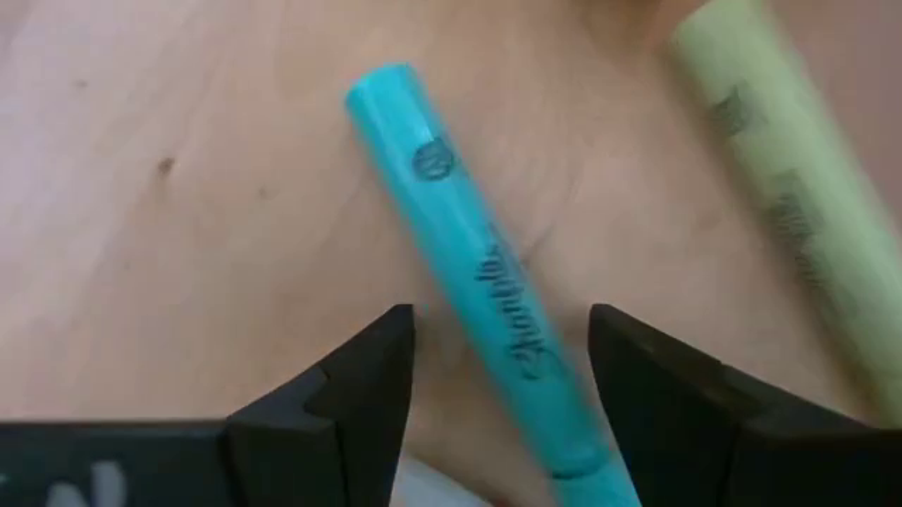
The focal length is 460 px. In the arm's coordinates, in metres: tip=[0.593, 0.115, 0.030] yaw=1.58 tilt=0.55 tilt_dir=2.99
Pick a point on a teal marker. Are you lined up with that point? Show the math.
Teal marker: pixel (486, 288)
Going straight down, the gripper lands at: (494, 331)
Offset right in the image ≈ -0.005 m
Offset up in the image ≈ 0.009 m
Image right, in the arm's axes = (cos(yaw), sin(yaw)) = (cos(1.58), sin(1.58)) = (-0.009, 1.000)
Image up, in the arm's axes = (-sin(yaw), cos(yaw)) = (-1.000, -0.009)
Move = offset right × image right + offset up × image up = -0.005 × (-0.009, 1.000) + 0.009 × (-1.000, -0.009) = (-0.009, -0.005) m
Target = tip + move = (0.593, 0.115) + (-0.009, -0.005) = (0.584, 0.110) m
Length of the move = √((-0.009)² + (-0.005)²) = 0.010 m
Lined up (within 0.02 m)? 0.010 < 0.02, so yes
